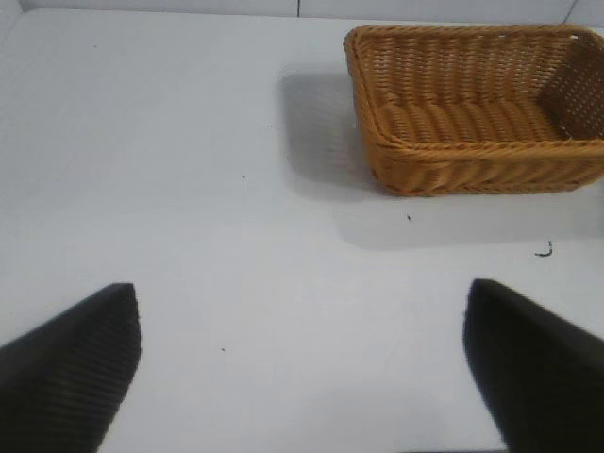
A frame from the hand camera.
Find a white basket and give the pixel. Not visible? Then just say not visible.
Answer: not visible
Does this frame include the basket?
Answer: yes
